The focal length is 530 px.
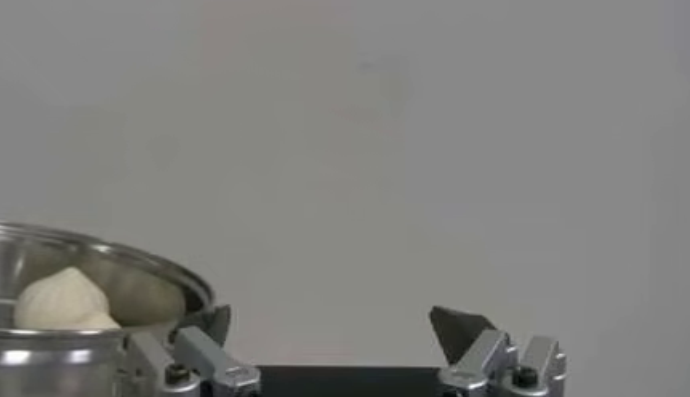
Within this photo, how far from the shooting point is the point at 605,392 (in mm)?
511

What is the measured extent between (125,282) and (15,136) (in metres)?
0.419

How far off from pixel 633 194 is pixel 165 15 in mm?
579

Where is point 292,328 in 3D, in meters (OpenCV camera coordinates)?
(-0.062, 0.148, 0.597)

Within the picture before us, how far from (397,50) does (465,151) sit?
133 mm

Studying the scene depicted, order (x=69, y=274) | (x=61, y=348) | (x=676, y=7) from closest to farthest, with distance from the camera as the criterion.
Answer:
(x=61, y=348), (x=69, y=274), (x=676, y=7)

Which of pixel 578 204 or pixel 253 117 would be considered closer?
pixel 578 204

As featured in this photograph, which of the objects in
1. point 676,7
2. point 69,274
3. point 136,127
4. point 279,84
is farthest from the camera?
point 136,127

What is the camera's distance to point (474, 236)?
544 mm

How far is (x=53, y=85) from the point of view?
0.720 m

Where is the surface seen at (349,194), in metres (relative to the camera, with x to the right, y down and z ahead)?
(0.004, -0.005, 0.582)

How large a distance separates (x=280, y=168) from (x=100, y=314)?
10.19 inches

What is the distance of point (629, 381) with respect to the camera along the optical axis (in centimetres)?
50.6

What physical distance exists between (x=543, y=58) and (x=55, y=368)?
0.496 meters

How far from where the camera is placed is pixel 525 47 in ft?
1.764

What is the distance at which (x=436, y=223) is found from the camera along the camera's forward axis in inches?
21.84

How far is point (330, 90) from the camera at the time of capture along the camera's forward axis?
0.594 meters

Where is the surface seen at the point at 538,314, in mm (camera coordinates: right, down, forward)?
(188, 113, 527)

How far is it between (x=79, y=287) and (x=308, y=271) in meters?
0.244

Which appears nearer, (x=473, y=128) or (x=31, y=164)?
(x=473, y=128)

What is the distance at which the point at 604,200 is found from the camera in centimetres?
51.4

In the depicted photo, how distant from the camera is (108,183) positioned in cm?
68.1

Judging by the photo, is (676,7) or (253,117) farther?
(253,117)
